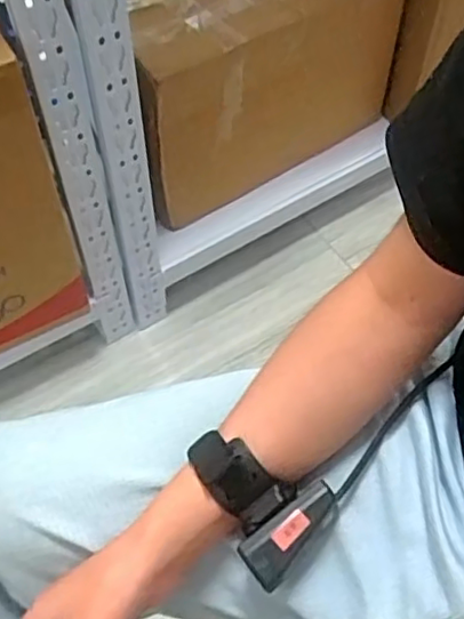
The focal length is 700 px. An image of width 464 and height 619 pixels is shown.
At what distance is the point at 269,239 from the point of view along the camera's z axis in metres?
1.245

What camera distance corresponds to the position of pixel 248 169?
1.166 meters

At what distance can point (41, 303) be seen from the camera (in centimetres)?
99.5

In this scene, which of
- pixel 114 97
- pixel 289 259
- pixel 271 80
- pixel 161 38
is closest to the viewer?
pixel 114 97

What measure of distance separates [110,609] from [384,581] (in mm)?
175

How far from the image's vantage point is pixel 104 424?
50.9cm

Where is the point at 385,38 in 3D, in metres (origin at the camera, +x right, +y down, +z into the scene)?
(0.253, -0.447, 1.104)

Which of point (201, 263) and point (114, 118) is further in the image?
point (201, 263)

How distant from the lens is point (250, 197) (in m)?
1.146

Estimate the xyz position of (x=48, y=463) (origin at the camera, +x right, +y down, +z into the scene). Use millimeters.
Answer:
(-122, 102, 486)

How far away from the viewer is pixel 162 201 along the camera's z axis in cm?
107.6

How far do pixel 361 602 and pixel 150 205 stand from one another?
642 mm

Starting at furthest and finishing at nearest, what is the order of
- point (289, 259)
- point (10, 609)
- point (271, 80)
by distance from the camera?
point (289, 259), point (271, 80), point (10, 609)

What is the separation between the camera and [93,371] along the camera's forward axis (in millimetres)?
1211

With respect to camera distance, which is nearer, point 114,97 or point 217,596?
point 217,596

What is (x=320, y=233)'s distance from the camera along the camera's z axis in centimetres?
130.5

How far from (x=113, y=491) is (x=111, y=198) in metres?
0.518

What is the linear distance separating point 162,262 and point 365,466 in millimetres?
666

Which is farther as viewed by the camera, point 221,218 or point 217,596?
point 221,218

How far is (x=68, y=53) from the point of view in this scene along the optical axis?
710 mm

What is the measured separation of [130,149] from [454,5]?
1.824ft

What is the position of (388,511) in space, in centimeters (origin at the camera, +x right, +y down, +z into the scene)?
(10.6, 13.6, 47.6)

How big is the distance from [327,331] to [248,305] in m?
0.778
